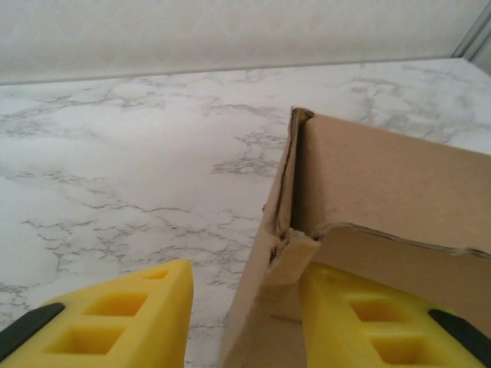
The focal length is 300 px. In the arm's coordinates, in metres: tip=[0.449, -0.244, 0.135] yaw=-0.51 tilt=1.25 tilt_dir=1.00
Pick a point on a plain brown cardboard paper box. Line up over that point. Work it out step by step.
Plain brown cardboard paper box: at (387, 207)
Where the gripper would land: (247, 276)
Error right in the picture ~ 0.026 m
Error up in the picture ~ 0.002 m
Picture right, in the arm's axes = (cos(yaw), sin(yaw)) = (cos(-0.51), sin(-0.51)) = (0.873, -0.488)
Picture up, in the arm's axes = (-sin(yaw), cos(yaw)) = (0.488, 0.873)
Move = error right * picture right + error up * picture up = 0.026 * (0.873, -0.488) + 0.002 * (0.488, 0.873) = (0.024, -0.011) m
Goal = tip + move = (0.449, -0.244) + (0.024, -0.011) = (0.473, -0.255) m
Length of the move = sqrt(0.024**2 + (-0.011)**2) = 0.026 m
Lined up before the move (within 0.02 m)? 0.026 >= 0.02, so no
